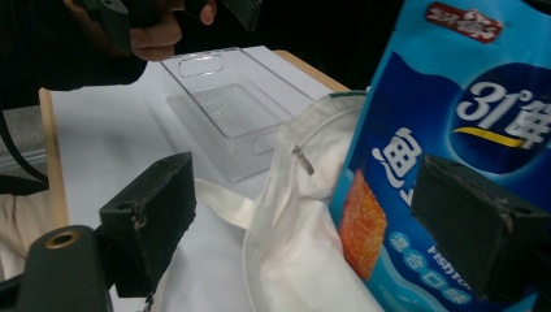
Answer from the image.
<question>Is the packet at (455,148) less than 40cm away from where the picture was taken? Return JSON.</question>
<answer>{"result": true}</answer>
<question>Is the point at (510,278) less than 10cm away from where the picture was taken? Return JSON.</question>
<answer>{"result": true}</answer>
<question>Is the point at (217,196) less than 40cm away from where the picture was taken? Return JSON.</question>
<answer>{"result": true}</answer>
